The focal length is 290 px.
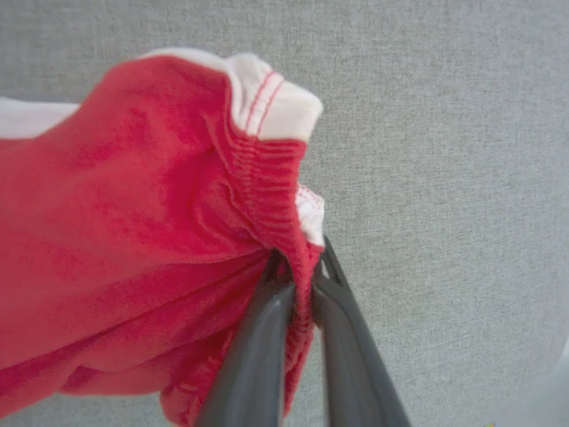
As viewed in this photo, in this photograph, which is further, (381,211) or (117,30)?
(381,211)

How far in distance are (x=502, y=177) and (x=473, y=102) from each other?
0.046 m

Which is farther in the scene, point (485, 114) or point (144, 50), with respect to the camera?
point (485, 114)

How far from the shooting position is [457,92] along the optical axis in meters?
0.150

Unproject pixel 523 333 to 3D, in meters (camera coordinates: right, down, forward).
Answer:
(0.151, 0.076, 0.178)

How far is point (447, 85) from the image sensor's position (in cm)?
14.8

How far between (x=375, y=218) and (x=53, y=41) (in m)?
0.155

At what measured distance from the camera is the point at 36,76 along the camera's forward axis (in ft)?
0.363

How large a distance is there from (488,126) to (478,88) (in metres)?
0.021

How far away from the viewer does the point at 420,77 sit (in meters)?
0.145

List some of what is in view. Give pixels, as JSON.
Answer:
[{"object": "gathered waistband", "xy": [268, 171]}]

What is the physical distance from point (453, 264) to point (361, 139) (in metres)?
0.088

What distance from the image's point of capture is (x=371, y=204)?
0.143 meters

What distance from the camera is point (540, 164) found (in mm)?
167

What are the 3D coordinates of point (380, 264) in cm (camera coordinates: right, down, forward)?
(4.9, 2.6, 14.7)

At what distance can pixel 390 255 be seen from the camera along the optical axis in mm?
148

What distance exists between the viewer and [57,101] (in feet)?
0.368

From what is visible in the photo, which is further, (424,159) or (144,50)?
(424,159)
